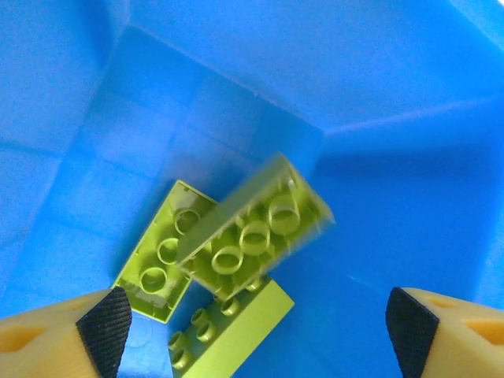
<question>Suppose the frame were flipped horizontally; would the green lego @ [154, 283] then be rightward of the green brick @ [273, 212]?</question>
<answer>yes</answer>
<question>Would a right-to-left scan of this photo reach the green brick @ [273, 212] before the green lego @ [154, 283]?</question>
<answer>yes</answer>
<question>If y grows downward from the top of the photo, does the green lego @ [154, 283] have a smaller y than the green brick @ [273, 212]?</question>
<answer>no</answer>
